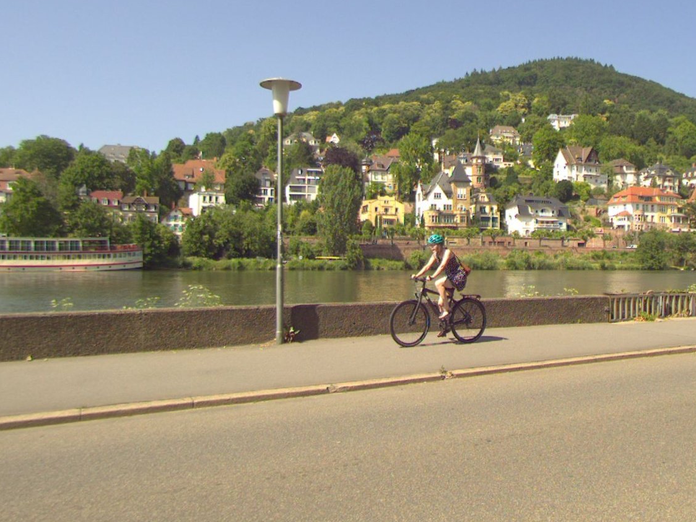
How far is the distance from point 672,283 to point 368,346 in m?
8.96

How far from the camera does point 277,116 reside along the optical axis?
964 cm

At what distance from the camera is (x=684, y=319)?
1272 centimetres

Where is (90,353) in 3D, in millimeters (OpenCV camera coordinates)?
(-3446, 1200, 8676)

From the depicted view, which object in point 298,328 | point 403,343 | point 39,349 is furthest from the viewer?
point 298,328

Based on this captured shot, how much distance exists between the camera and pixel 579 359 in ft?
28.1

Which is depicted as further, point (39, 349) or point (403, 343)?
point (403, 343)

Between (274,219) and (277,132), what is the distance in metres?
1.30

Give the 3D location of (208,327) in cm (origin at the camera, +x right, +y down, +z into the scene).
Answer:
(-207, 96, 944)

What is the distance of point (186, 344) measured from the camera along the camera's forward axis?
9273mm

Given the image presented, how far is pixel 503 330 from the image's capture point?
10544mm

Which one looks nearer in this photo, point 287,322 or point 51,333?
point 51,333

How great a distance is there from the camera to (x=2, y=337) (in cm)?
836

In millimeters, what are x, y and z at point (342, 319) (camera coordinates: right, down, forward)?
(-74, 945, 10330)

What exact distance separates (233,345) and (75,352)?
2.07 meters

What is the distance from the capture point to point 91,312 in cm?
880

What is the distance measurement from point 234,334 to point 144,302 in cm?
167

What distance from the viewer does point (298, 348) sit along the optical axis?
29.7 feet

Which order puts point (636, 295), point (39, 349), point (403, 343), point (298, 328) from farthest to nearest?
1. point (636, 295)
2. point (298, 328)
3. point (403, 343)
4. point (39, 349)

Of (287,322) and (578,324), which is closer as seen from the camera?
(287,322)

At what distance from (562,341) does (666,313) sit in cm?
563

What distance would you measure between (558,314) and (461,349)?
425 cm

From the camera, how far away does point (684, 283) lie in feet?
53.0
